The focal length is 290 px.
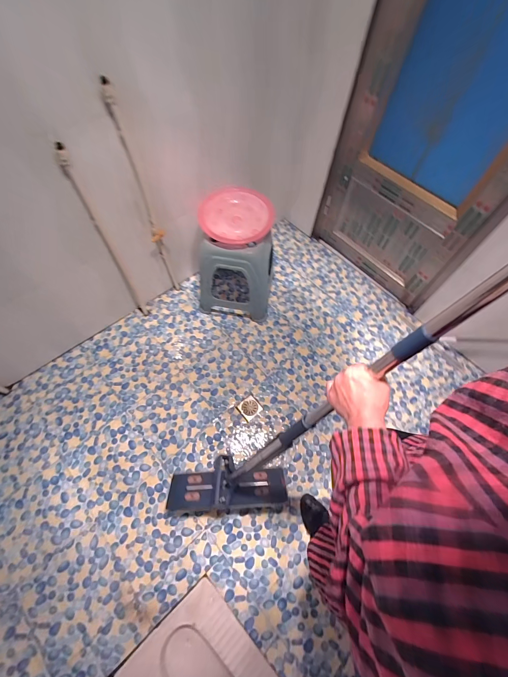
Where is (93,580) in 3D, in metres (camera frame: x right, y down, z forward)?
(-0.569, 0.861, 1.018)

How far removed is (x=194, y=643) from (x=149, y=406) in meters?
0.86

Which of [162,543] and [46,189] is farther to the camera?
[162,543]

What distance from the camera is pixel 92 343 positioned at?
1456 millimetres

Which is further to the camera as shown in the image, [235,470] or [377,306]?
[377,306]

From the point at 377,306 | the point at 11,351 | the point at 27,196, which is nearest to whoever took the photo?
the point at 27,196

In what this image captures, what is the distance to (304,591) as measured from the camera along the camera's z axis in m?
1.03

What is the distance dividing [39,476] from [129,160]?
50.45 inches

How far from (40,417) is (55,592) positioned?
0.65 metres

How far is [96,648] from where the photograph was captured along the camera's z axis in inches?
36.90

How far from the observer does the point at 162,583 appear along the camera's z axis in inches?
40.29

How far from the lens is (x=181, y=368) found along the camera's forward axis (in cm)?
139.6

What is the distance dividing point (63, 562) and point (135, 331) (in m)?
0.96

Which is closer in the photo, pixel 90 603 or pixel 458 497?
pixel 458 497

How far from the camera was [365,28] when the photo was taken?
1126 millimetres

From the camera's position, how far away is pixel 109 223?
1.12 metres

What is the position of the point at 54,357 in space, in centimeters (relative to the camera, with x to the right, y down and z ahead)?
(-97.5, 9.3, 139.7)

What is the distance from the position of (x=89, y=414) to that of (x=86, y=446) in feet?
0.45

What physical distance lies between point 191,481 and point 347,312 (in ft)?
3.72

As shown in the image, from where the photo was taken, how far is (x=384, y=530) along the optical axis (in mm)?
140

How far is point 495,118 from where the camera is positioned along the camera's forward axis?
1.05 meters

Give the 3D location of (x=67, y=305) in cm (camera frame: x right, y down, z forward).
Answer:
(-82.4, -14.7, 126.5)

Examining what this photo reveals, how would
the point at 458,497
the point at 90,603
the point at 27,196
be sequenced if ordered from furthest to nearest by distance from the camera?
the point at 90,603, the point at 27,196, the point at 458,497
